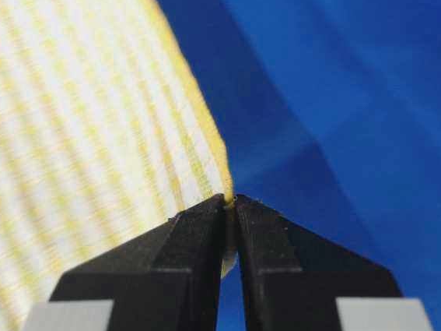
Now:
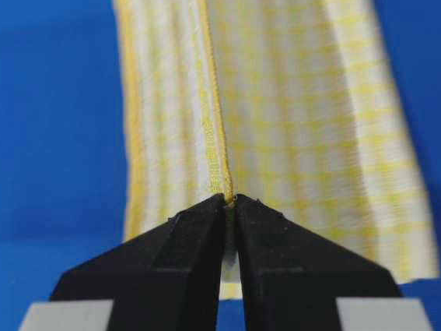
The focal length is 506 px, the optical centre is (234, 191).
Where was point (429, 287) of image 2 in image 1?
out of view
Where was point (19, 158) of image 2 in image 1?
out of view
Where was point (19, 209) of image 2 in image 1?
out of view
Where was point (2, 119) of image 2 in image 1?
out of view
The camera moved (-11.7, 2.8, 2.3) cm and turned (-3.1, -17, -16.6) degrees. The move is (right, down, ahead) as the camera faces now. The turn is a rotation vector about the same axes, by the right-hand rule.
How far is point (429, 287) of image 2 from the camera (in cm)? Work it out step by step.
In image 1: out of view, so can't triangulate
Depth by eye ≈ 20.2 cm
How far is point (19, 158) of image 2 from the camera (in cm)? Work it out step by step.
In image 1: out of view, so can't triangulate
Depth by eye ≈ 26.2 cm
